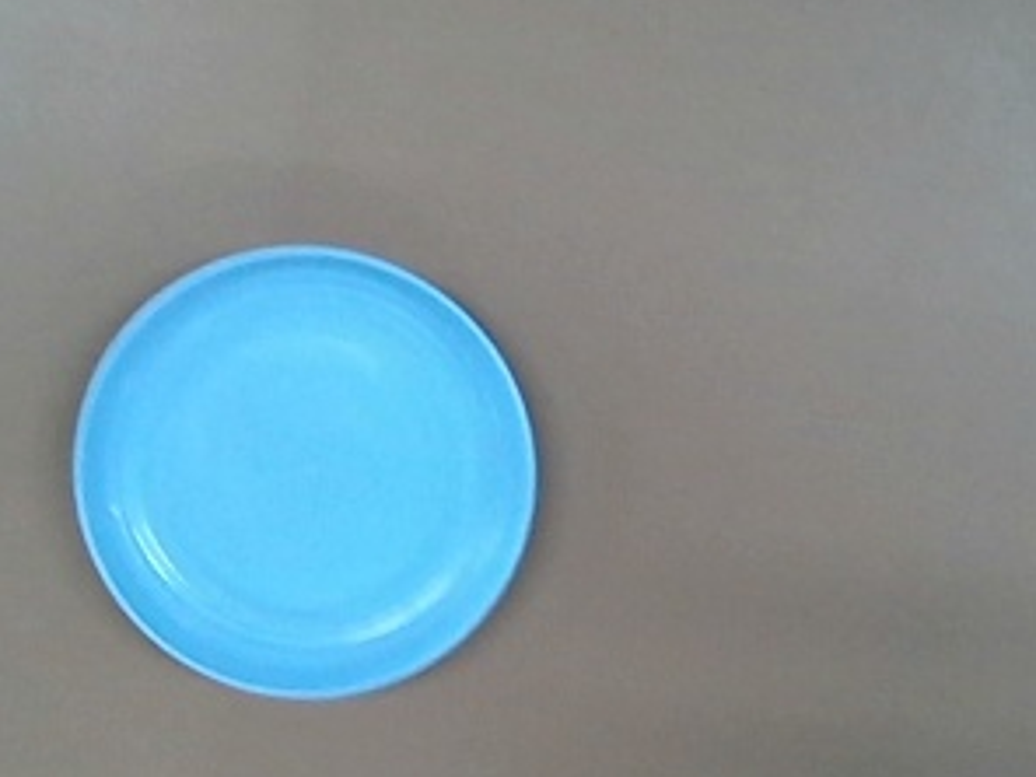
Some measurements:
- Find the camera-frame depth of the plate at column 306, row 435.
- 60.0cm
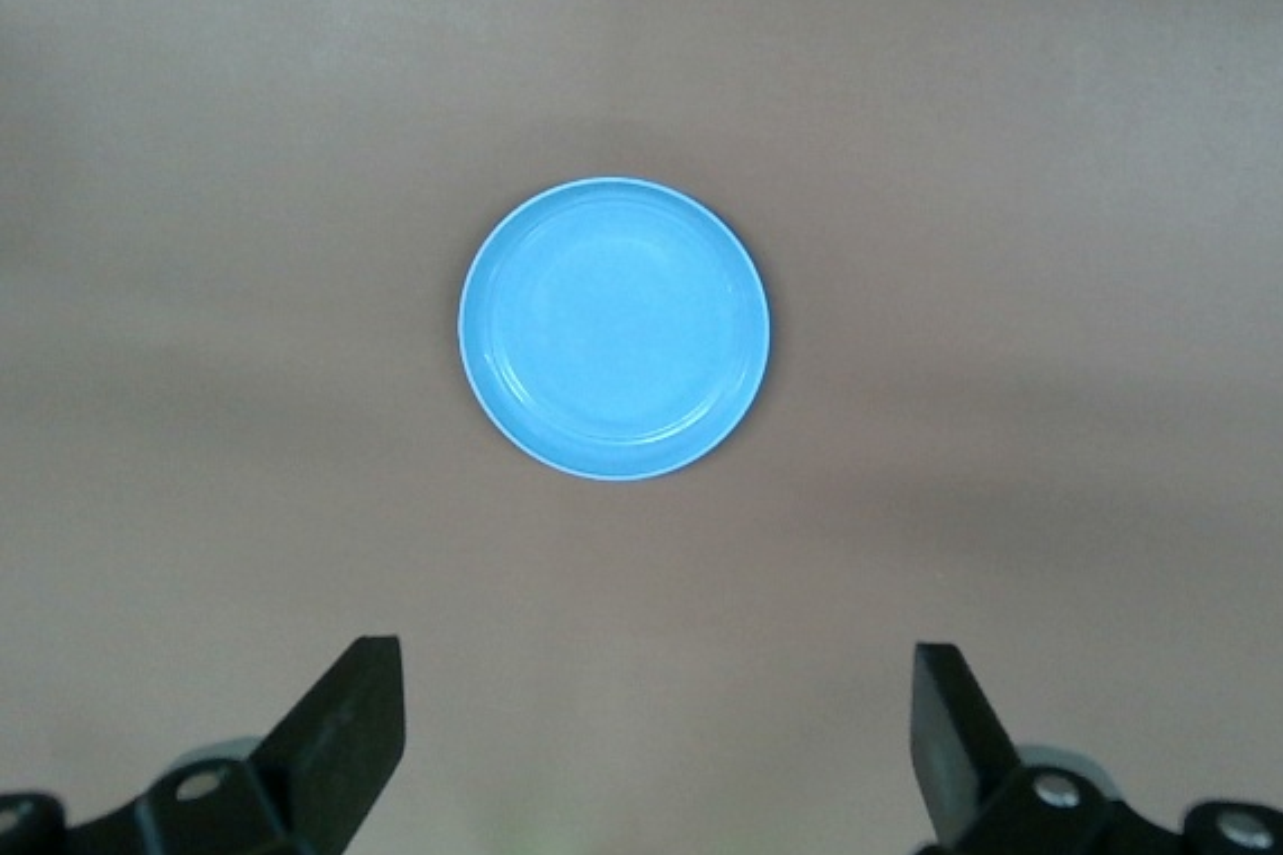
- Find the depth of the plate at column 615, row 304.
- 56.9cm
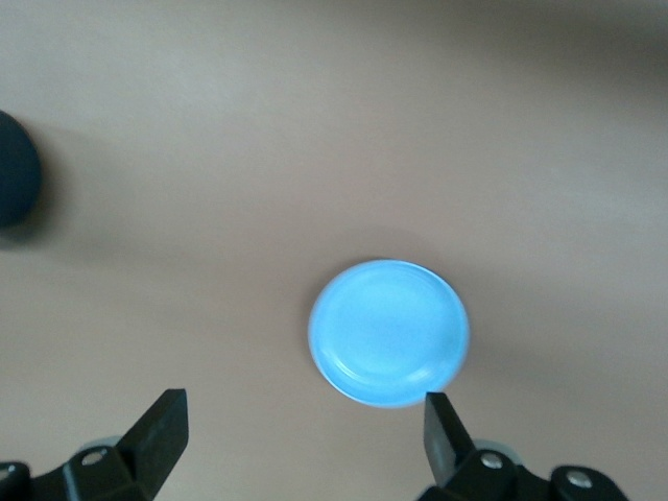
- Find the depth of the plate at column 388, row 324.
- 52.9cm
